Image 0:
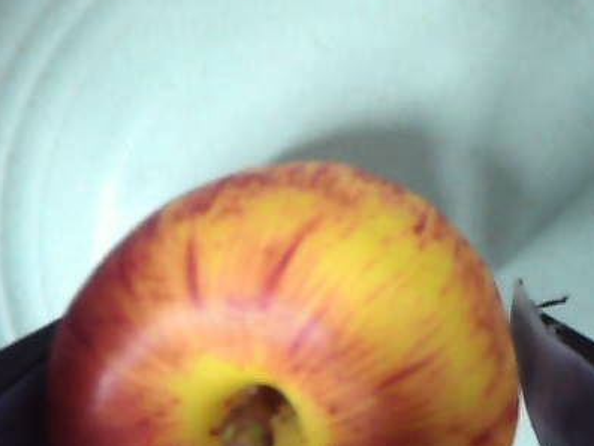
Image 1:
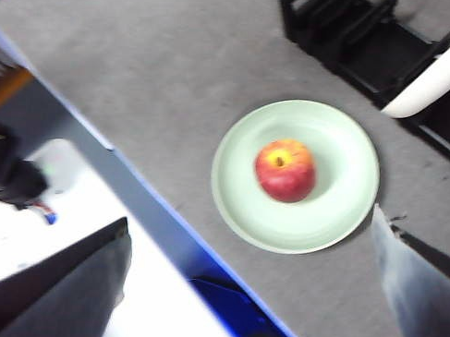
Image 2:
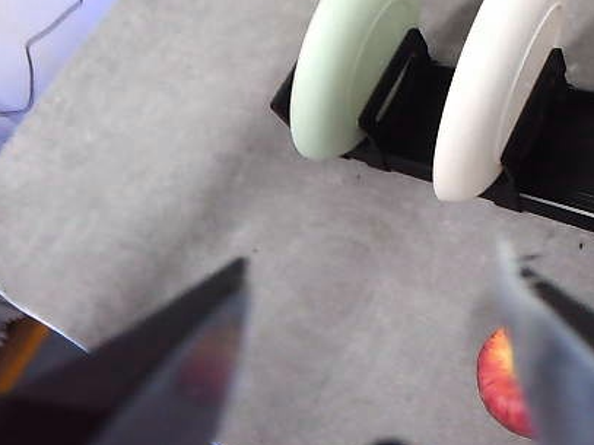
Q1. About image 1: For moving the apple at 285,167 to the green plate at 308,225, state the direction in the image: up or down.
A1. down

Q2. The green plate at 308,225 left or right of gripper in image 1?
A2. right

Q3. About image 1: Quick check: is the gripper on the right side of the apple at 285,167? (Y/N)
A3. N

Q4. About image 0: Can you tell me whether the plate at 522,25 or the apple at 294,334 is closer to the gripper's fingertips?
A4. the apple

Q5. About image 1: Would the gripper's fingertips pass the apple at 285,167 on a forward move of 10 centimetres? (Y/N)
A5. N

